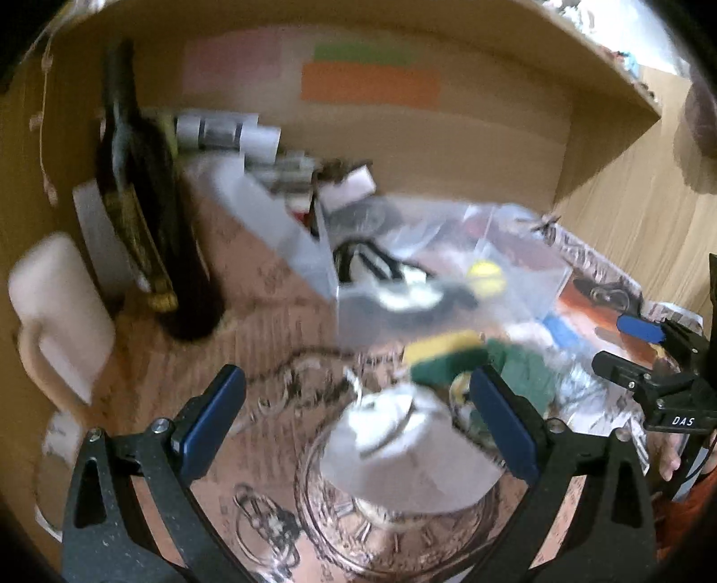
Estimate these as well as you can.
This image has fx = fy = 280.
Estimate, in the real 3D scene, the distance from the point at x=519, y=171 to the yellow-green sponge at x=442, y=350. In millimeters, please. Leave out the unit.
435

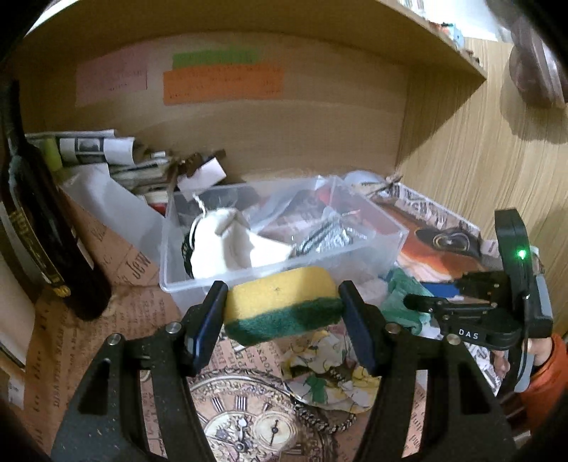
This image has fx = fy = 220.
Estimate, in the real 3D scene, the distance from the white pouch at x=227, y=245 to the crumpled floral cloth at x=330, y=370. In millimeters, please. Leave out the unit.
131

